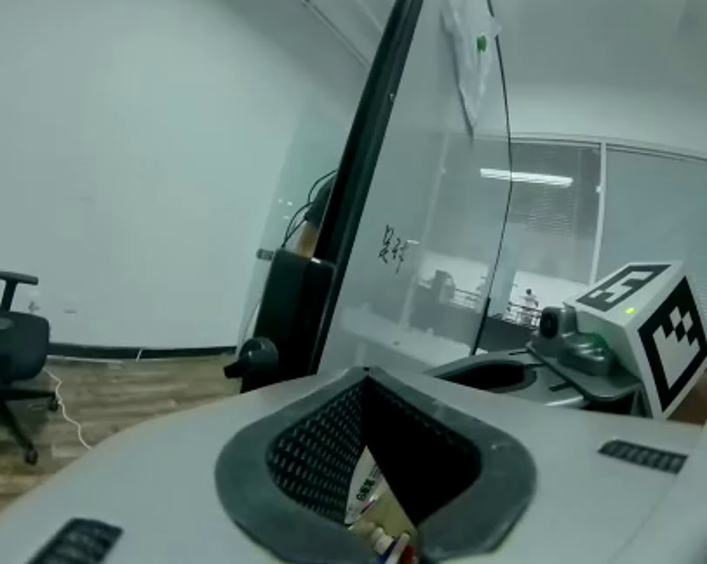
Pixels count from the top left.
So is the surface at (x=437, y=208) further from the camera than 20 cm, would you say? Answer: Yes
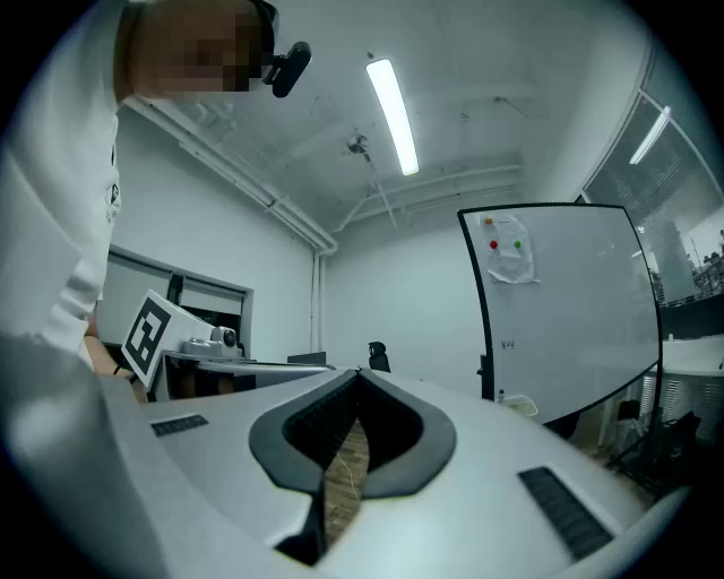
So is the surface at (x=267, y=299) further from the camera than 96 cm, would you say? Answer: Yes
